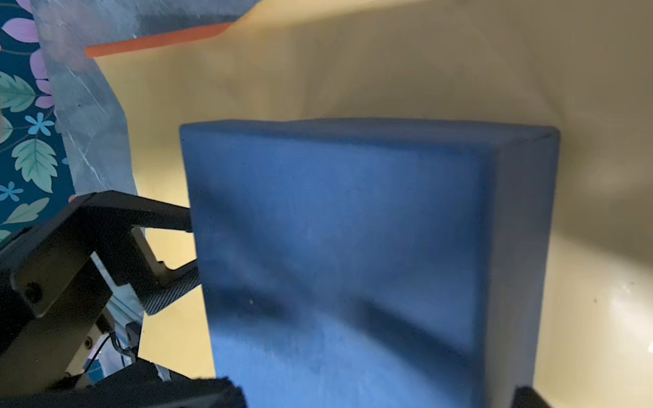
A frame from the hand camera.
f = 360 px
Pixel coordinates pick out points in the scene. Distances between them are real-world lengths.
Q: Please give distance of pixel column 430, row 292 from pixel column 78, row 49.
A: 49.9 cm
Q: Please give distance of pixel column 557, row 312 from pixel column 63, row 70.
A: 58.5 cm
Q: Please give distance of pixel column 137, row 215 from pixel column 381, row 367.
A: 14.3 cm
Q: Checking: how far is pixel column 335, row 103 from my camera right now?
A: 19.0 cm
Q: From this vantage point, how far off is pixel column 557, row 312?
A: 13.2 cm
